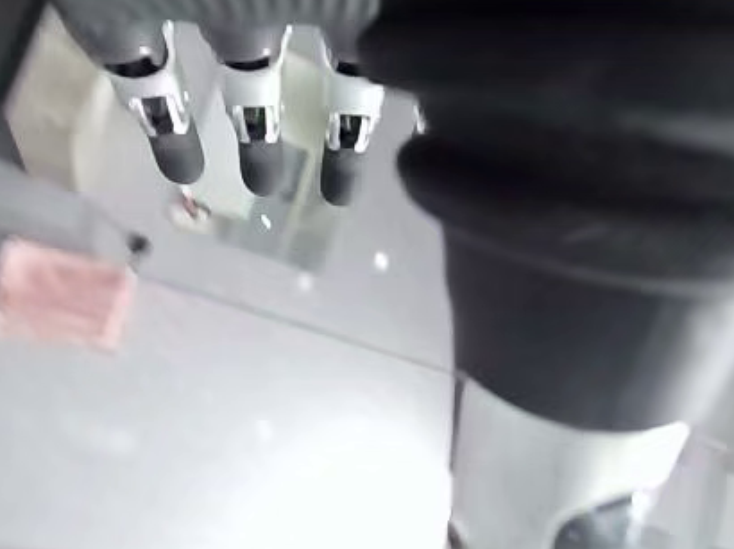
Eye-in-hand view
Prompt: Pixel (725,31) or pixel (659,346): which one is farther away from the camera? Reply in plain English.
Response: Pixel (659,346) is deeper.

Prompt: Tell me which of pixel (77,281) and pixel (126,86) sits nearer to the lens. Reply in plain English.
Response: Pixel (126,86) is the nearer one.

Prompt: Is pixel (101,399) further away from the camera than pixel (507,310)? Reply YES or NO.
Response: YES

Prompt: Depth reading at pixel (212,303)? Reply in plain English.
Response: Estimated at 67.7 in.

